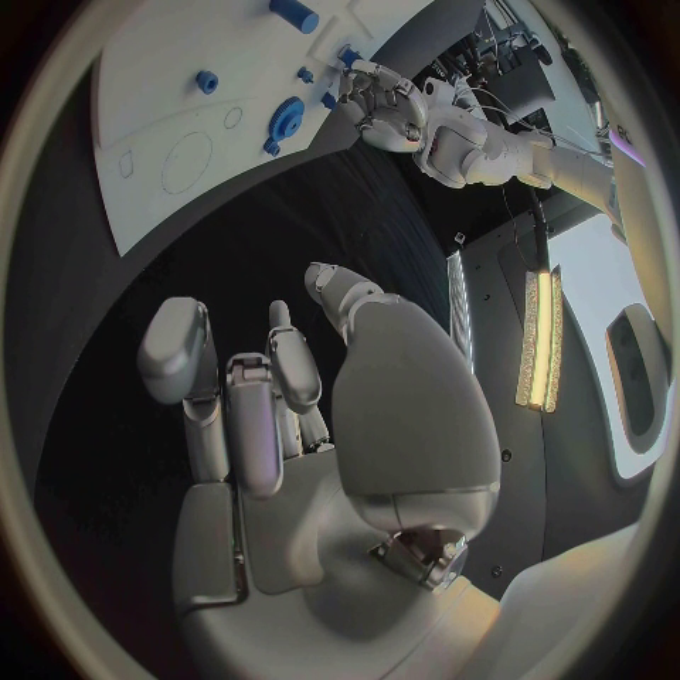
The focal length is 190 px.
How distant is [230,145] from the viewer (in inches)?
6.49

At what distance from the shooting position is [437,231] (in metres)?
2.703

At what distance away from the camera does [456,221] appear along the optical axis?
2.502 metres

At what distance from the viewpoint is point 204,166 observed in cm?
15.6

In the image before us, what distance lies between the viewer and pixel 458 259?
2.631 metres

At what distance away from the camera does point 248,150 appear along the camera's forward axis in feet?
0.669

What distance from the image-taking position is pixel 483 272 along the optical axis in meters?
2.114

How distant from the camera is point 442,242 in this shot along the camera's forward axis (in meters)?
2.776
